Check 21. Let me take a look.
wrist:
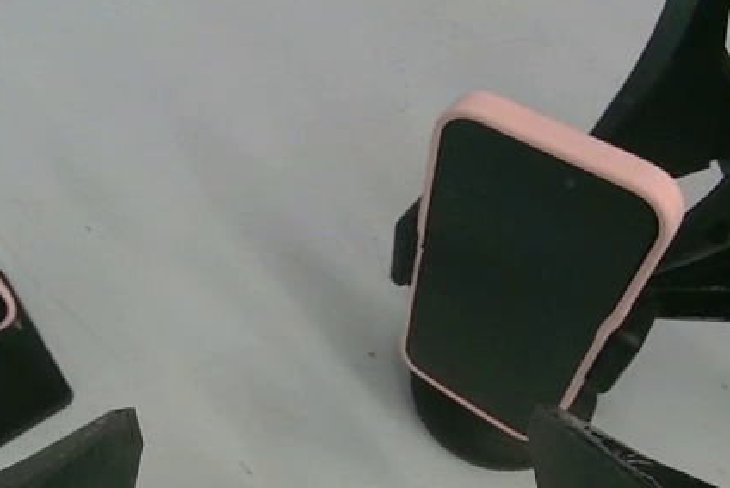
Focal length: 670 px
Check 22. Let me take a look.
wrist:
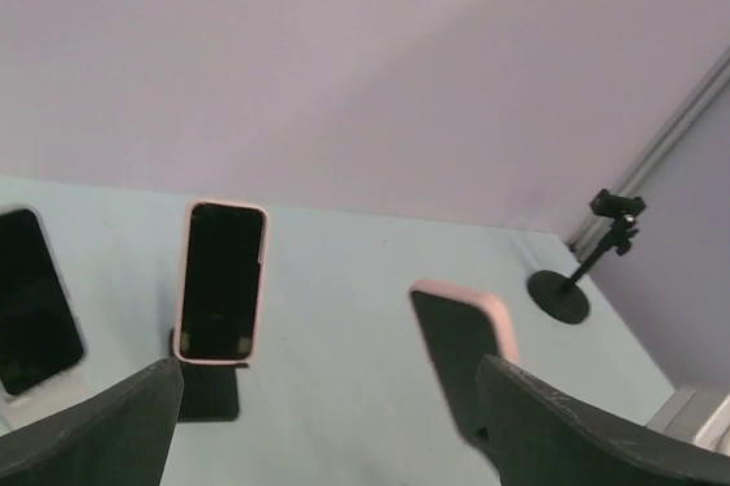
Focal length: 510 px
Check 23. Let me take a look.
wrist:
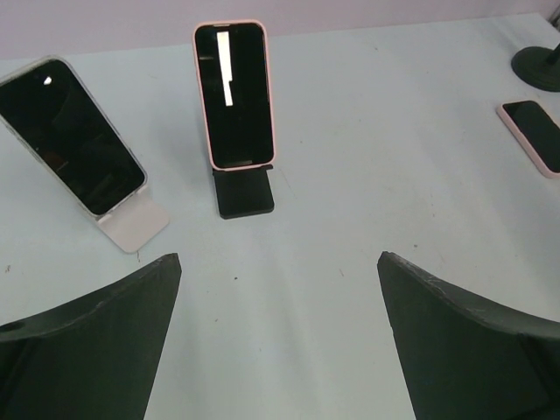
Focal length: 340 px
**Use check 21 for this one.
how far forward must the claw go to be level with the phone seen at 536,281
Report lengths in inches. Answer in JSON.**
{"answer_in": 3.0}

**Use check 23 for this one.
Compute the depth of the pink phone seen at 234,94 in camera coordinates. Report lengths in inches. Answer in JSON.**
{"answer_in": 14.2}

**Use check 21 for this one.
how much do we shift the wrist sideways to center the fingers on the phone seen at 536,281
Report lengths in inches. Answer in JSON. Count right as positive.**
{"right_in": 2.7}

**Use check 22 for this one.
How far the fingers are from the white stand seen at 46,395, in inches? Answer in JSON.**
{"answer_in": 16.7}

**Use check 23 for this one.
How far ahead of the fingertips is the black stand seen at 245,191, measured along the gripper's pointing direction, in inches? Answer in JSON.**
{"answer_in": 8.8}

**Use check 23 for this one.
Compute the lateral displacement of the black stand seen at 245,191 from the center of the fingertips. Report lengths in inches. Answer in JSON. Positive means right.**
{"right_in": -1.8}

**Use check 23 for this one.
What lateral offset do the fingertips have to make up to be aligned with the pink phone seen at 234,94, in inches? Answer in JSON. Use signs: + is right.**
{"right_in": -1.9}

